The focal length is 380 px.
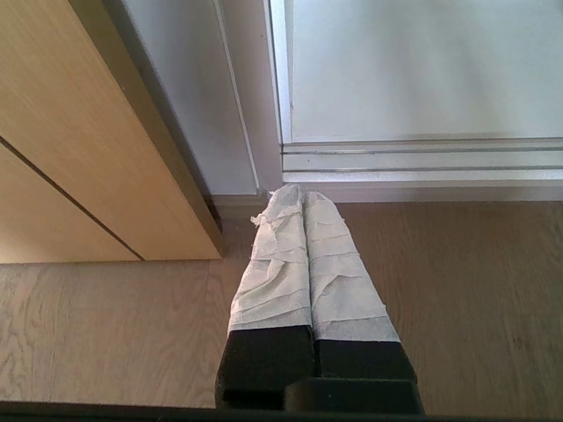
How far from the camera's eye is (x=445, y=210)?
77.6 cm

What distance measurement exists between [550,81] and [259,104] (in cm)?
65.8

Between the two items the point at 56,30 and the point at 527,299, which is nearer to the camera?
the point at 56,30

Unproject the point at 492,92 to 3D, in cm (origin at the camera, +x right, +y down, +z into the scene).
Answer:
(42.8, -24.2, 80.7)

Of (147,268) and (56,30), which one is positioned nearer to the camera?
(56,30)

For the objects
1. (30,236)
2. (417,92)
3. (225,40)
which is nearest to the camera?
(225,40)

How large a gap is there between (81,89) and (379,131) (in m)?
0.589

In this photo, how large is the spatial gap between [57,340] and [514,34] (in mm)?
1117

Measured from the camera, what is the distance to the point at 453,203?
2.567ft

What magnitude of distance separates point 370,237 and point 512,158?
301 mm

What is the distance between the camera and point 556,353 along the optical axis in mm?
654

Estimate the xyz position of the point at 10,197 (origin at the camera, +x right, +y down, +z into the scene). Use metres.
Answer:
(-0.352, -0.018, 0.480)

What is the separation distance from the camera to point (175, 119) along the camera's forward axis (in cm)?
51.7

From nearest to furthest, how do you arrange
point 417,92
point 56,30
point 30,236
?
point 56,30 < point 30,236 < point 417,92

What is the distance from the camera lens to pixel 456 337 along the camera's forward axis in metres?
0.668

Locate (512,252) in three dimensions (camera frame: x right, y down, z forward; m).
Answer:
(0.427, 0.078, 0.733)

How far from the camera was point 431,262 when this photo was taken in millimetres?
730

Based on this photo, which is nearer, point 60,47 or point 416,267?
point 60,47

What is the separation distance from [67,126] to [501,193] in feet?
2.461

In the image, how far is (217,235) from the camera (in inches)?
26.60

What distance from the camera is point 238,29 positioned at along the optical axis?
1.354ft

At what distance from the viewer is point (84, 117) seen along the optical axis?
0.344 m

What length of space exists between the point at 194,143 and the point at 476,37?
690mm
